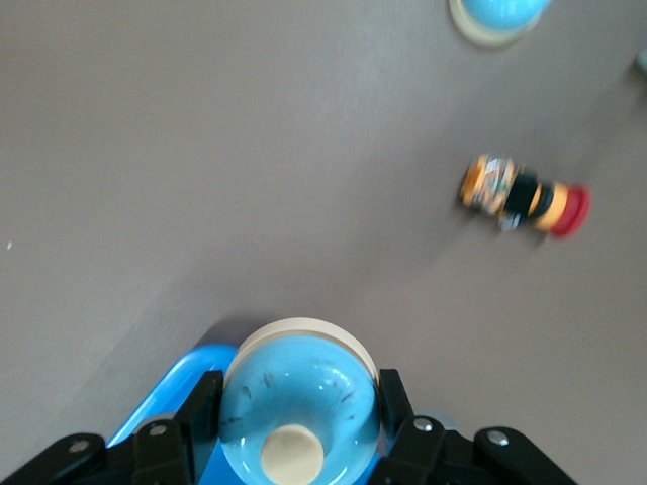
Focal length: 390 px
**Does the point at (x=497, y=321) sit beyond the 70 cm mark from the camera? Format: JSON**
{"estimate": false}

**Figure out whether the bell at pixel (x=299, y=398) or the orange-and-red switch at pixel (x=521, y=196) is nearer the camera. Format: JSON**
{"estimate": "bell"}

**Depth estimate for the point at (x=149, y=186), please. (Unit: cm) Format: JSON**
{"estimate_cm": 27.7}

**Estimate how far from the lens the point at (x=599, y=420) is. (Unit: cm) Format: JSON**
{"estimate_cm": 31.7}

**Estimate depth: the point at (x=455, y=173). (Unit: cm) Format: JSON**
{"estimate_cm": 28.5}

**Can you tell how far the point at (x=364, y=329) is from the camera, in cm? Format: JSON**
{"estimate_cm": 29.8}

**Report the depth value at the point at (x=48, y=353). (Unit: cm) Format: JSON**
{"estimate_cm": 29.0}

